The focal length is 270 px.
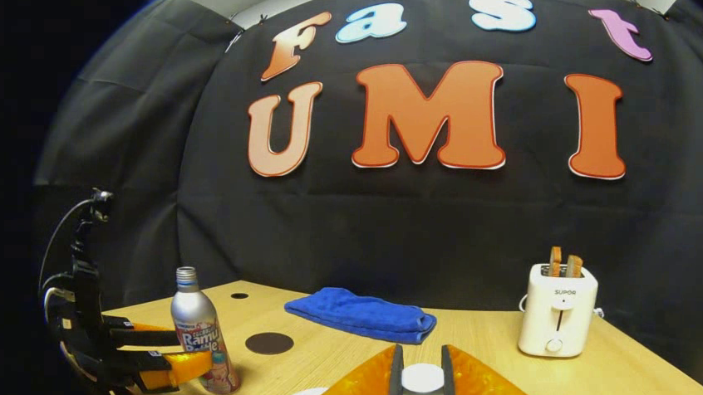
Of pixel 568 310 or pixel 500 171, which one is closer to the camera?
pixel 568 310

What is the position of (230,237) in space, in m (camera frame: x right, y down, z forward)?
(-0.430, 0.140, 0.858)

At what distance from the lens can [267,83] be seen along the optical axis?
0.811m

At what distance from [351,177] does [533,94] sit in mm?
489

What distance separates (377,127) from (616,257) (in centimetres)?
66.3

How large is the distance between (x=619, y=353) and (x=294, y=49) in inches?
48.13

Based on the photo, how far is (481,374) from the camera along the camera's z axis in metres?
0.085

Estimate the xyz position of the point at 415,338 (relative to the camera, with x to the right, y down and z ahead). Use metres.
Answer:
(0.104, 0.291, 0.414)

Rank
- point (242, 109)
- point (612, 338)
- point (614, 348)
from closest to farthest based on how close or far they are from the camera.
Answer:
point (614, 348) → point (612, 338) → point (242, 109)

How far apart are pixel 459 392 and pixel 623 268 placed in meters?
0.611

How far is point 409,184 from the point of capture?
591 mm

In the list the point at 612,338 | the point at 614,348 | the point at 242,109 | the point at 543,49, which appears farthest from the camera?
the point at 242,109

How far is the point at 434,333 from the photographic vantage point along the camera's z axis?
0.451m

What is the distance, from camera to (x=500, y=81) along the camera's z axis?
49.1cm

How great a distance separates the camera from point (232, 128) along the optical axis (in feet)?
2.820

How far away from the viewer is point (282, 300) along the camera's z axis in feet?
2.196

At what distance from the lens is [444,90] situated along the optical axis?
0.555 metres

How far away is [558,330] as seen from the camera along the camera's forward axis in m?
0.255

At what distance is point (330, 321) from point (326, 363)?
16.2 centimetres

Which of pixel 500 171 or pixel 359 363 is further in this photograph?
pixel 500 171

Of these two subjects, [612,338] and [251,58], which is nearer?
[612,338]

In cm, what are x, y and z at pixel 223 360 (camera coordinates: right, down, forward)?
(-17.6, 20.9, 24.1)

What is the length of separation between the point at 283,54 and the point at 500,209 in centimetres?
88.9
